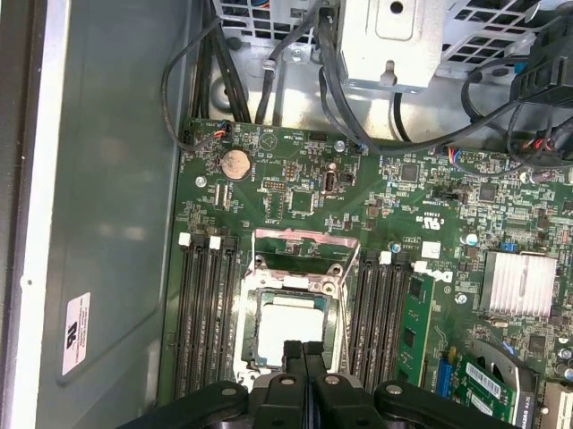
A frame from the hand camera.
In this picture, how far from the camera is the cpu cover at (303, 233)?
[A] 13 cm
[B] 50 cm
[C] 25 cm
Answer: C
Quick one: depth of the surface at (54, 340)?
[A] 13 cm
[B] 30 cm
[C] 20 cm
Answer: A
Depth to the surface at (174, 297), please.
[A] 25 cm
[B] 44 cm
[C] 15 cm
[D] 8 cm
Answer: A
